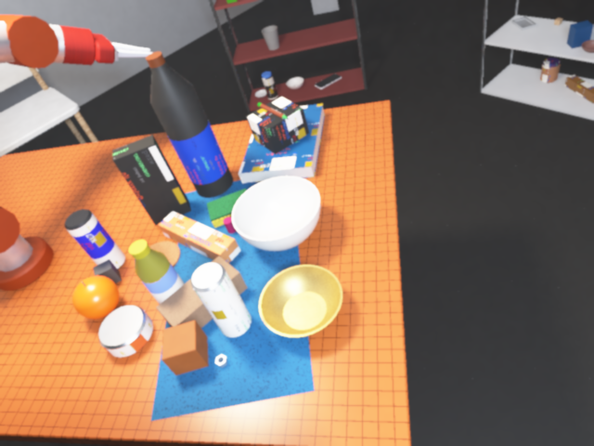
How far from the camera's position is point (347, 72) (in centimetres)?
263.9

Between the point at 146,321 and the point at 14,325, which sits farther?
the point at 14,325

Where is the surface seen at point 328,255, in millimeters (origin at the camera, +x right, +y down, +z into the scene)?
(55, 59, 798)

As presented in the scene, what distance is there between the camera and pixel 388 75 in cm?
253.9

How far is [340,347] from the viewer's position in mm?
669

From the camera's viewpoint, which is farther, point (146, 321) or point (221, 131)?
point (221, 131)

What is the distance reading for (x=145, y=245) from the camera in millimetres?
706

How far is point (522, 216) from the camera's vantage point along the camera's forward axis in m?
1.635

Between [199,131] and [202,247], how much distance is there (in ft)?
0.758

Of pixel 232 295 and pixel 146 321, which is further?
pixel 146 321

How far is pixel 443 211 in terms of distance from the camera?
1.742m

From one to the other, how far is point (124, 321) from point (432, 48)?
2476mm

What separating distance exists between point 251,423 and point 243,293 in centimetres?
22.6

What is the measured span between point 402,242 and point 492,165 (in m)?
0.540

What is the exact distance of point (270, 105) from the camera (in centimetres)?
101.7

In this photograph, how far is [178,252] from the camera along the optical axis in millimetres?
888

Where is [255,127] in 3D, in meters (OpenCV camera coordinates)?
(-0.092, -0.212, 1.000)
